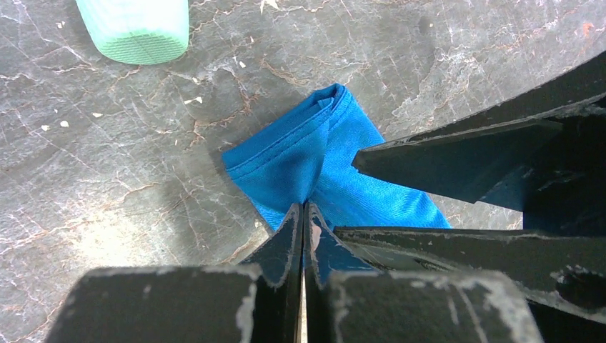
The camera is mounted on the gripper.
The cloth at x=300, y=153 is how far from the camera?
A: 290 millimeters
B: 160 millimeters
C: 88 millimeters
B

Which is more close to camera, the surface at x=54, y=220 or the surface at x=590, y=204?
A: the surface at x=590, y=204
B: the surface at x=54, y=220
A

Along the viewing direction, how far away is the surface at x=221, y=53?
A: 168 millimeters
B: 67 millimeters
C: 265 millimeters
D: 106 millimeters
A

